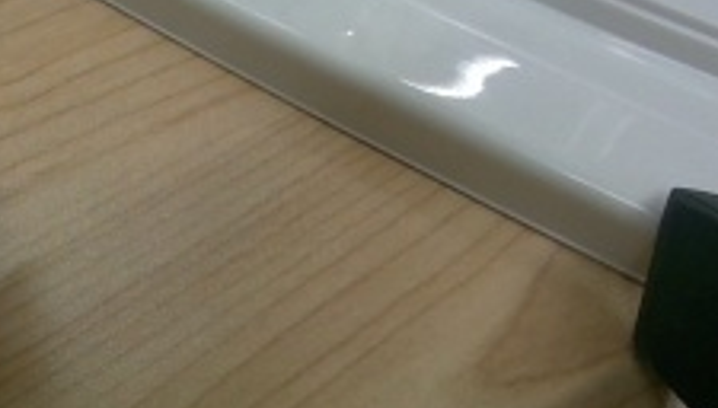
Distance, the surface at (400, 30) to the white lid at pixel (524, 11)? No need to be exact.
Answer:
About 2 cm.
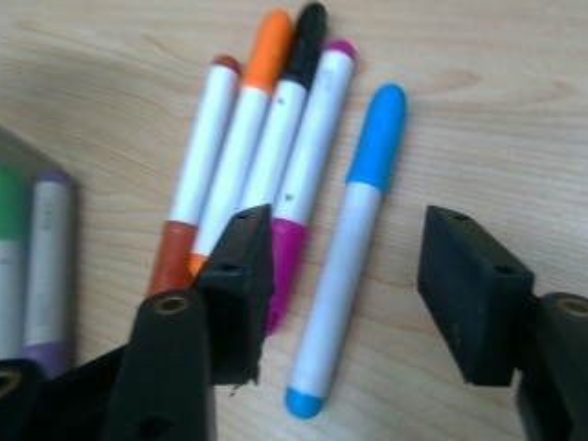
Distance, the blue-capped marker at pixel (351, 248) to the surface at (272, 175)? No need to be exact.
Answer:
About 5 cm.
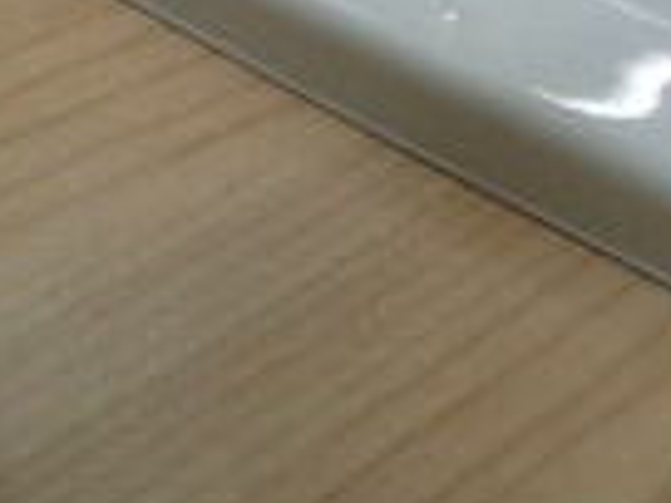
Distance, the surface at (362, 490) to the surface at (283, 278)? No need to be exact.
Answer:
About 2 cm.
